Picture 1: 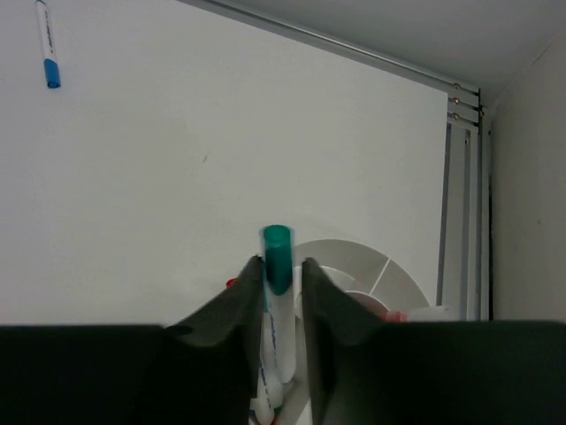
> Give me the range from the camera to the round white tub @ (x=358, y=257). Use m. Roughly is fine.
0.28 meters
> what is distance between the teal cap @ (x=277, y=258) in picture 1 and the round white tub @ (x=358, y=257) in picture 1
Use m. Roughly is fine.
0.15 meters
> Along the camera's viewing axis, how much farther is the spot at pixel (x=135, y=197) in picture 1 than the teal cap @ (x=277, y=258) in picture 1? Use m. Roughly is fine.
0.20 meters
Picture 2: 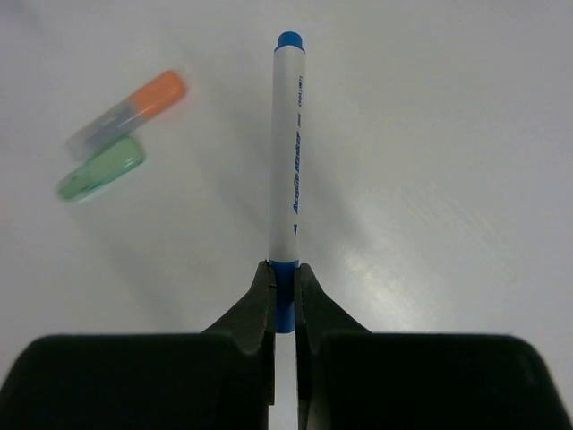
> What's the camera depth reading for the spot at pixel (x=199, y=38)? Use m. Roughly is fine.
0.30 meters
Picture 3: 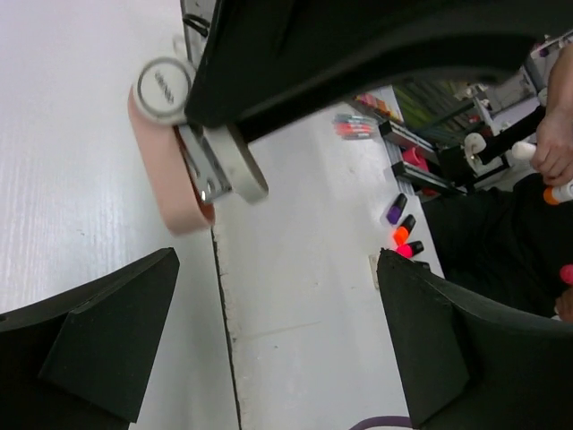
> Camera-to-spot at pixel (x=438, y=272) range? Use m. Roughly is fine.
0.78 meters
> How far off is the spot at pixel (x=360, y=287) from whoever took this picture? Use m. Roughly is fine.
0.54 meters
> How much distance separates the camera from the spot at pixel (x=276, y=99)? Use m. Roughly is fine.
0.12 meters
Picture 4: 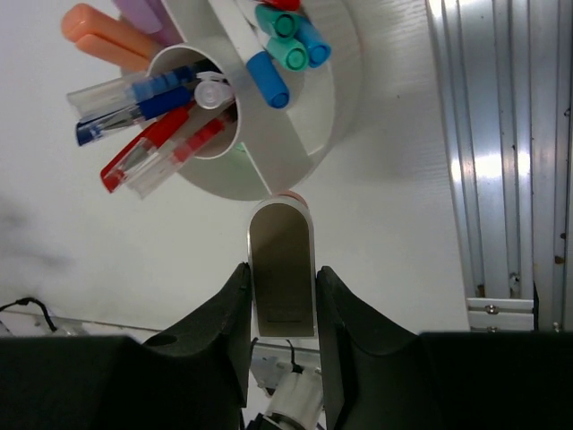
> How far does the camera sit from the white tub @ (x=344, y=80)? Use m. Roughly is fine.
0.22 meters
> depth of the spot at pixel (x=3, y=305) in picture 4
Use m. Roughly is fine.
0.87 meters
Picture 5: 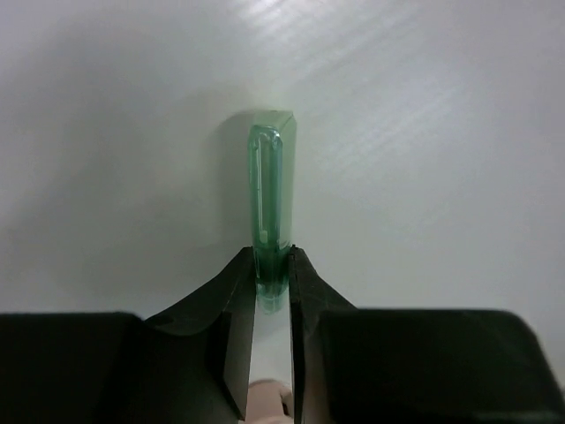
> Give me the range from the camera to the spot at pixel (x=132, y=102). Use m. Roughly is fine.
0.12 meters
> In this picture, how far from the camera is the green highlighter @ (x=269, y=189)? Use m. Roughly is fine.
0.11 meters
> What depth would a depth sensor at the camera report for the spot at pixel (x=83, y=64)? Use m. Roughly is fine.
0.11 meters
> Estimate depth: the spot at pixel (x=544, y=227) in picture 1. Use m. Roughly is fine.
0.36 meters
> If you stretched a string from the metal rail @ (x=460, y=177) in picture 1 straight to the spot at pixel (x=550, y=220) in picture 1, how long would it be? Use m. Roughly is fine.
0.11 meters
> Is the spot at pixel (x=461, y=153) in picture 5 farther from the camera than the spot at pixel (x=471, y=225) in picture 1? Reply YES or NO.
NO
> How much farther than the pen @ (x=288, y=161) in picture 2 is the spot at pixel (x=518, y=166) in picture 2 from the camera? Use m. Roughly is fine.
0.15 meters
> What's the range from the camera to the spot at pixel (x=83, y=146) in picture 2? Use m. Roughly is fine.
0.31 meters
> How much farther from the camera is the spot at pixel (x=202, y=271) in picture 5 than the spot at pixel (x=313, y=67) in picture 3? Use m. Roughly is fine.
0.05 meters
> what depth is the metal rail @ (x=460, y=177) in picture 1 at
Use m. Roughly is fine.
0.43 meters
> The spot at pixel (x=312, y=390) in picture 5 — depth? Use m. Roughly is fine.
0.05 meters
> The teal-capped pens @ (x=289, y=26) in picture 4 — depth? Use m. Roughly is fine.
0.15 meters
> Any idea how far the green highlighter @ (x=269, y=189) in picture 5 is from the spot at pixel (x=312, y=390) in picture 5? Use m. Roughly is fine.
0.07 meters
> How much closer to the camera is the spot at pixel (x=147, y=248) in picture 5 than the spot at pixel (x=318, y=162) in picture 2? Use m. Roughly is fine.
0.16 meters
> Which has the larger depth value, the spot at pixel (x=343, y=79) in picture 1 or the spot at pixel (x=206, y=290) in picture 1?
the spot at pixel (x=343, y=79) in picture 1
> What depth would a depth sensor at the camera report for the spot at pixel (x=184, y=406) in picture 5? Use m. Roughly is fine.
0.06 meters
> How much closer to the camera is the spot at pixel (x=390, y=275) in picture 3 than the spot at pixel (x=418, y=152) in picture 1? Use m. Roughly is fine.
0.29 meters
